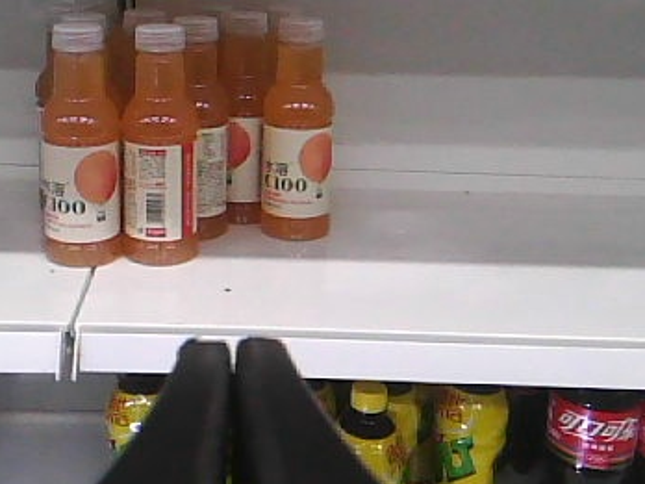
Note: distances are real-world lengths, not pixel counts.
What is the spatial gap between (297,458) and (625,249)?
2.681 feet

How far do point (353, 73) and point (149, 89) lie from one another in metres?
0.291

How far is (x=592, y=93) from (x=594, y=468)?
14.55 inches

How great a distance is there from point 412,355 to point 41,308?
0.273 meters

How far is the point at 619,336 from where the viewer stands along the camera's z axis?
2.285 feet

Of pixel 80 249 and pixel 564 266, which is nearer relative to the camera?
pixel 80 249

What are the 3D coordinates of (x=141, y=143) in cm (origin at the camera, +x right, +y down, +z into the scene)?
(-14.4, -7.8, 71.8)

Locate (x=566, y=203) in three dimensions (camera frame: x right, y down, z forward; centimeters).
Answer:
(24.7, -4.1, 97.2)

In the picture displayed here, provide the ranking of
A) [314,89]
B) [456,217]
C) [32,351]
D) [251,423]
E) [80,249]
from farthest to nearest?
1. [456,217]
2. [314,89]
3. [80,249]
4. [32,351]
5. [251,423]

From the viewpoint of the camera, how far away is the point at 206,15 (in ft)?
2.678

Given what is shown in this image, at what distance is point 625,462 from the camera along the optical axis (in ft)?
2.901

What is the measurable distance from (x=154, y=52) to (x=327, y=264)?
228mm

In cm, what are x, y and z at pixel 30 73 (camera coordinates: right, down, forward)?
(-30.1, -17.4, 91.6)

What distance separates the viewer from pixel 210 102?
0.779 meters

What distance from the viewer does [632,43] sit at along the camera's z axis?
0.957 m

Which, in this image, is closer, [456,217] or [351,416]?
[351,416]

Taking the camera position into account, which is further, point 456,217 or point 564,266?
point 456,217

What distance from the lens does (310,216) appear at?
0.823 meters

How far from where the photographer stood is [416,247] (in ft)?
2.720

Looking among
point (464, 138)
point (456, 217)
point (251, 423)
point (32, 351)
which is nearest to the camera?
point (251, 423)

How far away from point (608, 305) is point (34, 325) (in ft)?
1.429

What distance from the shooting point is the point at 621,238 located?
883 mm

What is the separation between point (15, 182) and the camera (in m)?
0.927
